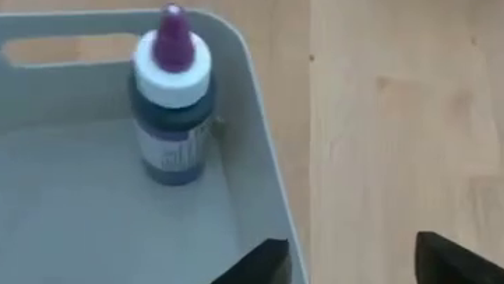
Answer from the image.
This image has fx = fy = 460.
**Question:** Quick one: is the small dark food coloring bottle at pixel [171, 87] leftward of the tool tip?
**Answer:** Yes

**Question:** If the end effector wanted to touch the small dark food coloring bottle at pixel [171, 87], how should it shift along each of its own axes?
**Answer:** 2.4 inches to the left, 1.0 inches up, 2.8 inches forward

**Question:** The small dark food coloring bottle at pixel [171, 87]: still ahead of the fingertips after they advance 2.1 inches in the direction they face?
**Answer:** Yes

